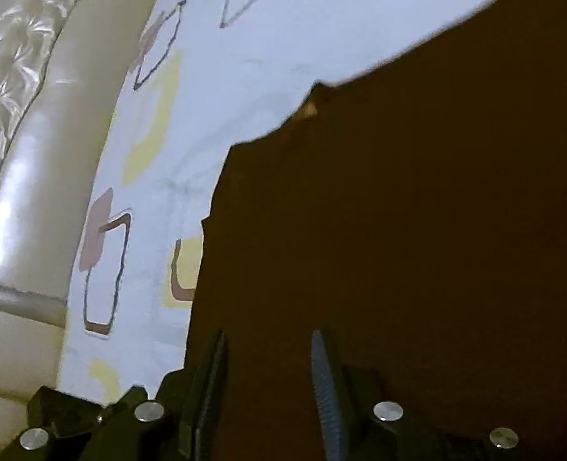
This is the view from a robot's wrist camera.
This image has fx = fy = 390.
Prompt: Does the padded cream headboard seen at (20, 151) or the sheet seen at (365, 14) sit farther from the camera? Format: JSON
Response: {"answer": "padded cream headboard"}

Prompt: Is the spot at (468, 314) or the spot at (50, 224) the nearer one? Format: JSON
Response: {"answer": "spot at (468, 314)"}

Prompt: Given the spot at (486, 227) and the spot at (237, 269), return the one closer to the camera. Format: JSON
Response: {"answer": "spot at (486, 227)"}

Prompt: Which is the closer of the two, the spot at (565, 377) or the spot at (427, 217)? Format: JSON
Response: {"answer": "spot at (565, 377)"}

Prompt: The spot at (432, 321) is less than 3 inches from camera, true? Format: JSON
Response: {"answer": false}

